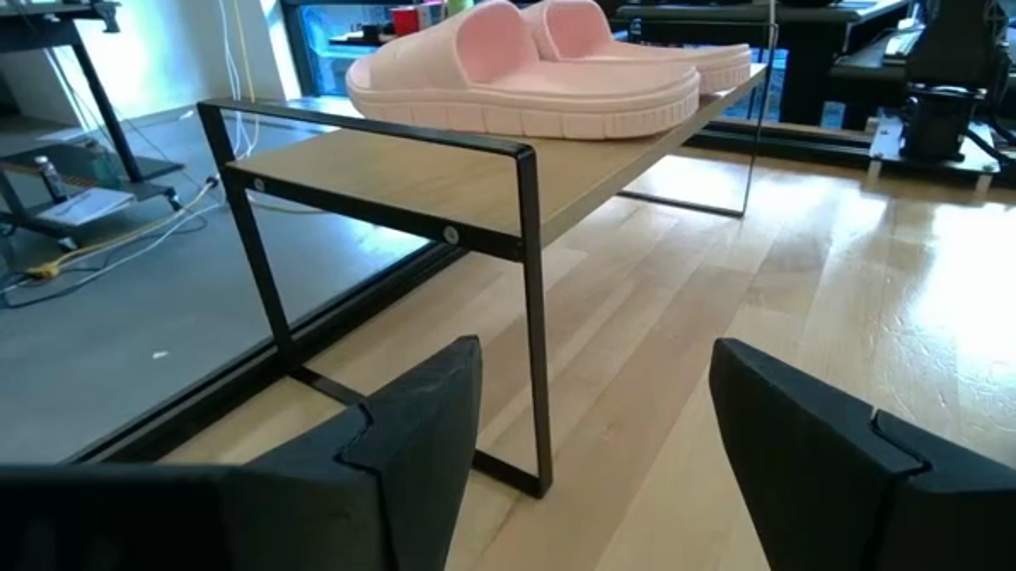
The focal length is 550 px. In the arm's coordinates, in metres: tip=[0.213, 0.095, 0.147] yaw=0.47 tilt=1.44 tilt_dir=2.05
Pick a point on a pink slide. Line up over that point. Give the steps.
Pink slide: pixel (461, 77)
Spot straight below the gripper: below the image
Offset right in the image ≈ -0.060 m
Offset up in the image ≈ 0.229 m
Image right, in the arm's axes = (cos(yaw), sin(yaw)) = (cos(0.47), sin(0.47)) = (0.892, 0.453)
Image up, in the arm's axes = (-sin(yaw), cos(yaw)) = (-0.453, 0.892)
Move = offset right * image right + offset up * image up = -0.060 * (0.892, 0.453) + 0.229 * (-0.453, 0.892) = (-0.157, 0.177) m
Goal = tip + move = (0.213, 0.095) + (-0.157, 0.177) = (0.056, 0.272) m
Distance to move = sqrt((-0.157)^2 + 0.177^2) = 0.237 m
Already lined up (within 0.02 m)? 0.237 >= 0.02, so no
